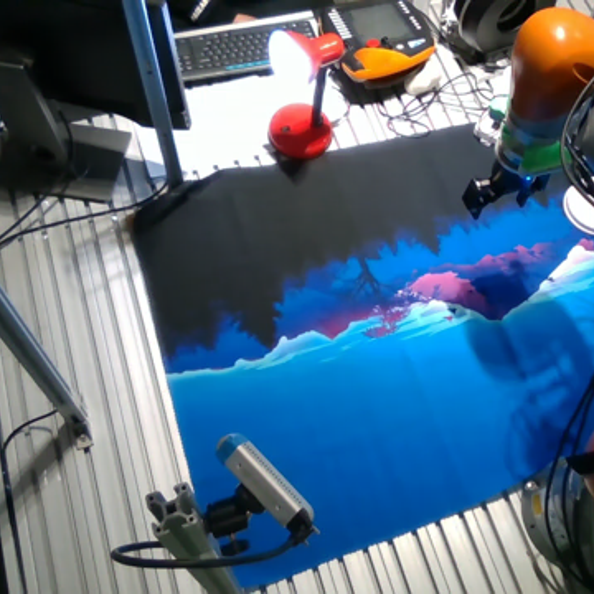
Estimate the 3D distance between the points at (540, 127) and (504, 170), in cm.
14.1
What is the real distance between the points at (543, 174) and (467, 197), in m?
0.13
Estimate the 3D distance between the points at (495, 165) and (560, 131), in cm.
15.9
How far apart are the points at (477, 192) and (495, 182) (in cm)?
3.4
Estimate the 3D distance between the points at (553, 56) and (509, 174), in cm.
27.1
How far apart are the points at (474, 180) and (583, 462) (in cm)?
49.4
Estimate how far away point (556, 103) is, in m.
1.00
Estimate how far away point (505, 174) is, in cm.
120.1
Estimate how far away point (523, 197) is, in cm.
132.5
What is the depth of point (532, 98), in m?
1.01
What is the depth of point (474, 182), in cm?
123.8
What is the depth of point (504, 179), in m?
1.21
